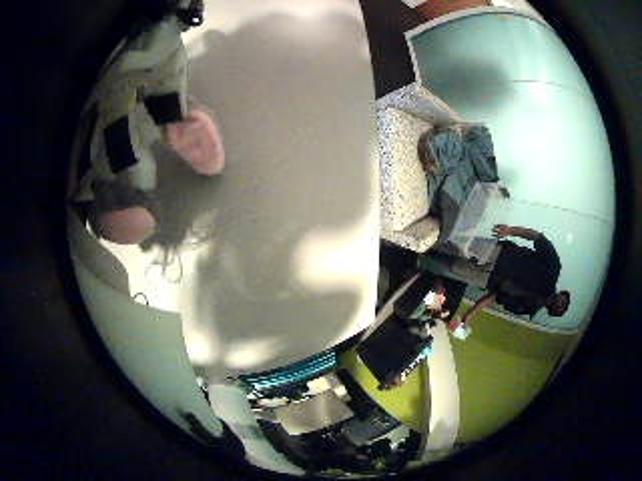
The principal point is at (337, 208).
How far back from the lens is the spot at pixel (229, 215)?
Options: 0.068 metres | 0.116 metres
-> 0.116 metres
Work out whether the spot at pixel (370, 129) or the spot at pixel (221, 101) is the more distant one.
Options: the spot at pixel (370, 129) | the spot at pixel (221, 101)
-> the spot at pixel (370, 129)
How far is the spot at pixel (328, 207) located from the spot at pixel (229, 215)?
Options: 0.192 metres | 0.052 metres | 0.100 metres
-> 0.100 metres
